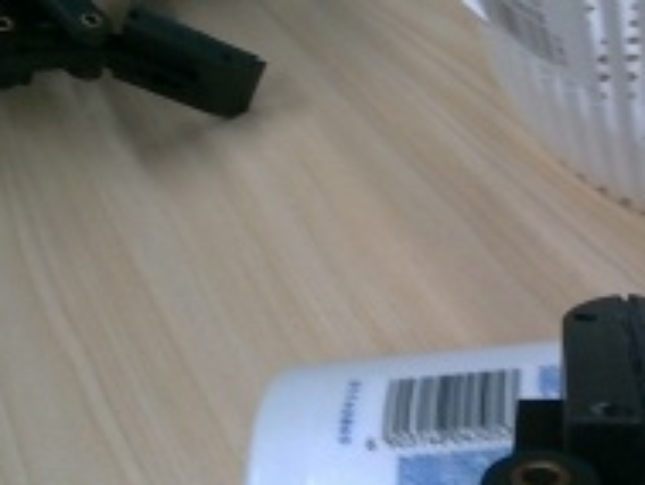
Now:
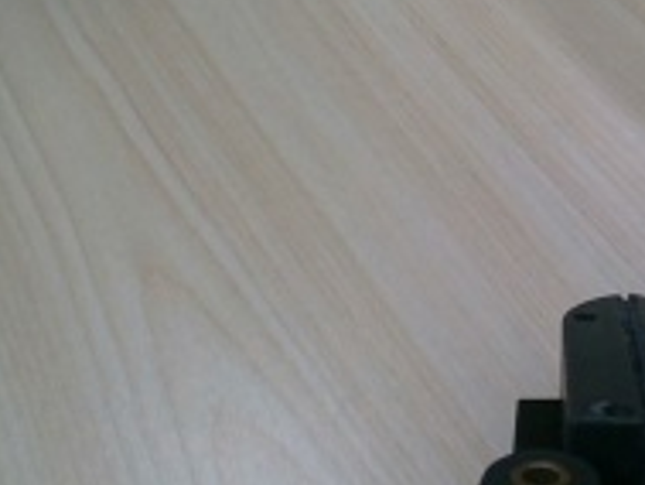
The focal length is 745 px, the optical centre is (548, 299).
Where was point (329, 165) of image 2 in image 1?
hidden
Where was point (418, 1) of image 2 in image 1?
[360, 286]
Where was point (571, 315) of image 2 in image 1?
on the gripper
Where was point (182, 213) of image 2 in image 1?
out of view
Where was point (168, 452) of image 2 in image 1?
out of view
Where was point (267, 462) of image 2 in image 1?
out of view
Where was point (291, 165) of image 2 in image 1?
[237, 449]
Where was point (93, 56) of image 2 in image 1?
[70, 330]
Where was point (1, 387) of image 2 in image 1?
out of view
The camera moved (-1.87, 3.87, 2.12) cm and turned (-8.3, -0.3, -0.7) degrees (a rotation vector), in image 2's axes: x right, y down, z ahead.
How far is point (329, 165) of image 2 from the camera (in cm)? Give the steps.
Match in image 1: hidden, so can't triangulate
Depth by eye ≈ 16.2 cm
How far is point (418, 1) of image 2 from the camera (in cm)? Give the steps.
Match in image 1: (360, 286)
Lens distortion: small
Without the rotation = (360, 286) rotated by (8.3, 0.3, 0.7) degrees = (363, 175)
Disparity in y = 175 − 1 = 174 px
Pixels from centre = 175 − 299 = -124 px
Depth = (focal length × move down − pixels from centre × move ahead) / disparity = (745 × 3.87 − (-124) × 2.12) / 174 = (2883.15 − (-262.88)) / 174 = 3146.03 / 174 = 18.1 cm
